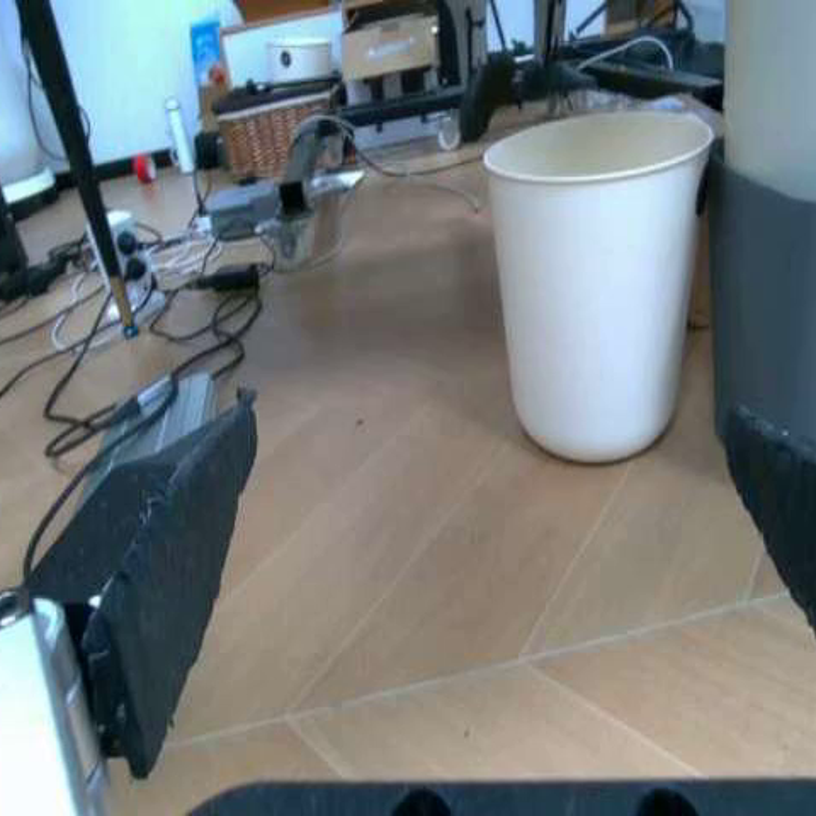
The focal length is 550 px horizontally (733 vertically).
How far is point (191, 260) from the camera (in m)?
1.408
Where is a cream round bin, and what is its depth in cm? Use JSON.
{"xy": [594, 194], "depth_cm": 47.9}
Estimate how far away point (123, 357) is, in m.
1.039
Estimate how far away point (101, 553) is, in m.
0.076
